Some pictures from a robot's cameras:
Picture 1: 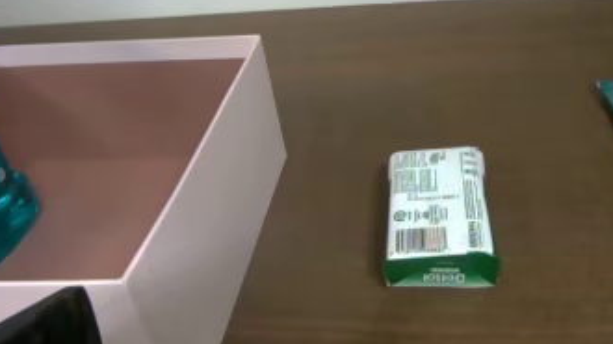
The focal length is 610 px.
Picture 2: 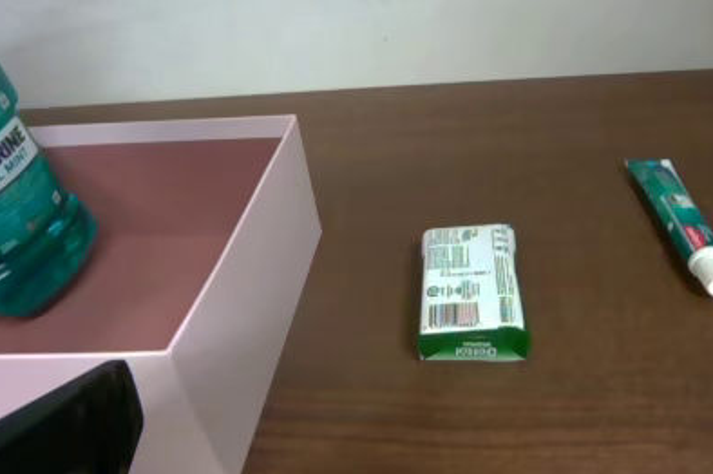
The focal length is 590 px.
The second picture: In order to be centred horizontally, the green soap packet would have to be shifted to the left.
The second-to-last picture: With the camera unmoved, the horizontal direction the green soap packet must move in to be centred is left.
